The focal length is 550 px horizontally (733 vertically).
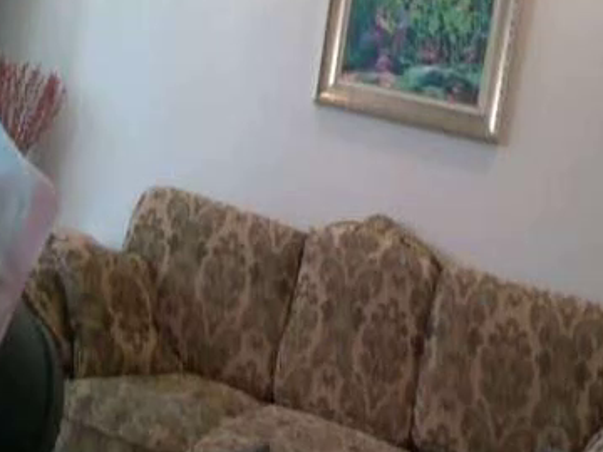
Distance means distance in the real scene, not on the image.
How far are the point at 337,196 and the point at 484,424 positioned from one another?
959 millimetres

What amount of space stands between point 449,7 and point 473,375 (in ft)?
3.73

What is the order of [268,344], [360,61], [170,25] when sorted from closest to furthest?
[268,344], [360,61], [170,25]

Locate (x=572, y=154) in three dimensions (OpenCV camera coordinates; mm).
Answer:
(1062, -214, 2050)

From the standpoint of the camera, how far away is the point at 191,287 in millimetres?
2163

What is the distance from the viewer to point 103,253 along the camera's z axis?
195.0 cm

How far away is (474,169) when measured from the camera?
2170mm

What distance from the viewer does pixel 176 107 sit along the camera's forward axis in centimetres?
261.5

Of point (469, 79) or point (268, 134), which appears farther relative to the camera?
point (268, 134)

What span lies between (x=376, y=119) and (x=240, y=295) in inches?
31.25

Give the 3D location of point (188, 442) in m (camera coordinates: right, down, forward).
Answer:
(-0.313, 0.454, 1.533)

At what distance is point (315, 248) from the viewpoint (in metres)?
2.10

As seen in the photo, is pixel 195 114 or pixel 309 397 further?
pixel 195 114

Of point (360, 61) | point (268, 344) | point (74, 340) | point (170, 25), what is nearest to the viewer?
point (74, 340)

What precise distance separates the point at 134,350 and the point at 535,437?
1.36 meters

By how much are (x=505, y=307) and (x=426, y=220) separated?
0.50 m

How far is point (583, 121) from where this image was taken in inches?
80.46

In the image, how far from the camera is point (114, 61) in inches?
107.94

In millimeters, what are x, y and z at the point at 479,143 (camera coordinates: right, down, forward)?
(725, -255, 2170)

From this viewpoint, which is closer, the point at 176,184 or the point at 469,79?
the point at 469,79

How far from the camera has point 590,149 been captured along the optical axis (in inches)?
79.84

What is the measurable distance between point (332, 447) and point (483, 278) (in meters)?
0.73

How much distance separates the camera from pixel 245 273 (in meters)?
2.13
